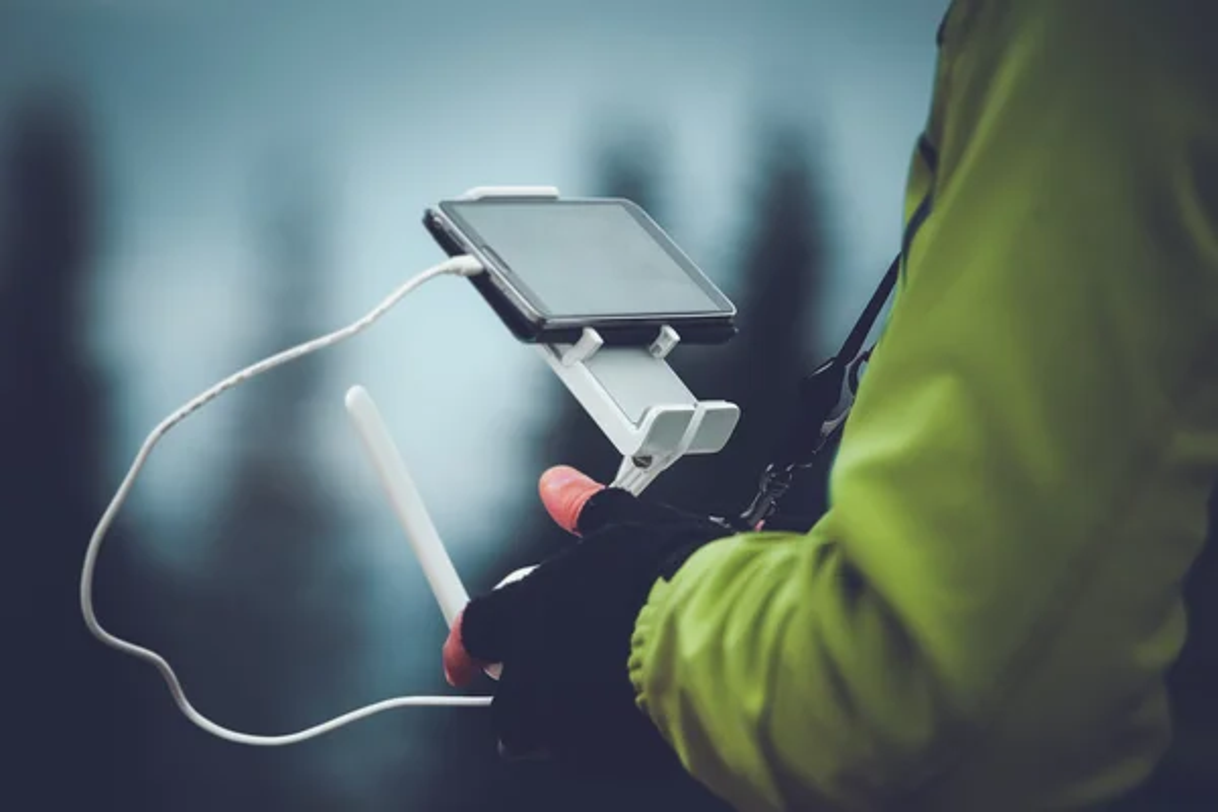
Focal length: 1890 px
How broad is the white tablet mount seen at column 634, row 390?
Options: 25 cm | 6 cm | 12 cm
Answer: 6 cm
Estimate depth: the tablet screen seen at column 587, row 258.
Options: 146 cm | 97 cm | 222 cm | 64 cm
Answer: 97 cm
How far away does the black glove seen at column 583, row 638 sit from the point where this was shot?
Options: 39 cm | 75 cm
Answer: 75 cm
